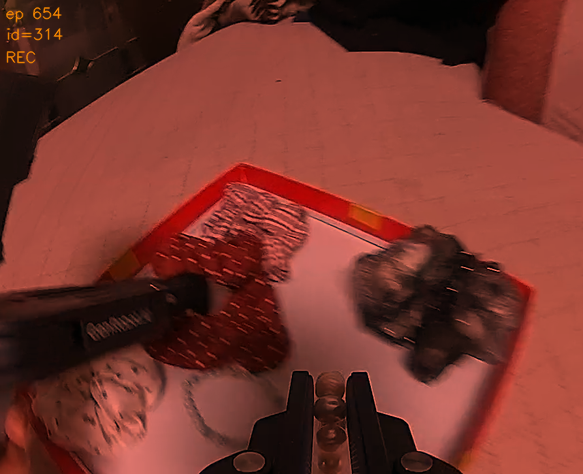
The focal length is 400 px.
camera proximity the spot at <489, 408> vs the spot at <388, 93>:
the spot at <489, 408>
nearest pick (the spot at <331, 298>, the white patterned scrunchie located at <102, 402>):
the white patterned scrunchie located at <102, 402>
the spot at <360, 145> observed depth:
40.3 centimeters
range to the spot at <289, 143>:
41.7 centimeters
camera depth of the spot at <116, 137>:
48.8 centimeters
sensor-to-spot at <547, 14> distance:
39.1 centimeters
